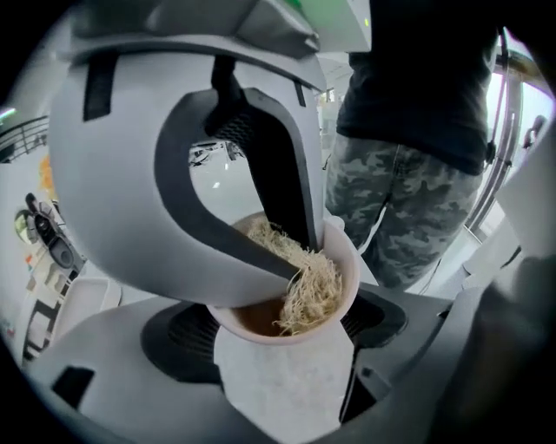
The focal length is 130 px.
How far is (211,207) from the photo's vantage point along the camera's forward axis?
29.4 centimetres

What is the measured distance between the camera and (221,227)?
1.77 inches

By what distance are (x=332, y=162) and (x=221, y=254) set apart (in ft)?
1.19

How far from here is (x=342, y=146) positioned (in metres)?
0.26

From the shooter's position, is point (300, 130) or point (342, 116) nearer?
point (300, 130)

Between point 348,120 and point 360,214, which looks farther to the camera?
point 360,214

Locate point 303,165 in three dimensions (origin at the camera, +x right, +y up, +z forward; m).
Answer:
(0.014, 0.032, 0.072)

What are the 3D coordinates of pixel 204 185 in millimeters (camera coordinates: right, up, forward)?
(-269, 129, 426)

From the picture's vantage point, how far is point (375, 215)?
0.31 meters

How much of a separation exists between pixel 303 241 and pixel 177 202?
0.267 feet

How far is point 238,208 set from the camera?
276mm

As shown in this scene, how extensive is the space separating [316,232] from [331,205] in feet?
1.04

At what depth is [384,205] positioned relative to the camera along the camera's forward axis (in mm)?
281

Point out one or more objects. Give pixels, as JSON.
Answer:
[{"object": "pale cup", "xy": [291, 335]}]

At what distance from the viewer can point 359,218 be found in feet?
1.10

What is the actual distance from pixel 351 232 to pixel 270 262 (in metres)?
0.38

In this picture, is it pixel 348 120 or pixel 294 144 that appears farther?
pixel 348 120

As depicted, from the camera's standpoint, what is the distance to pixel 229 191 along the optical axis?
0.35 m
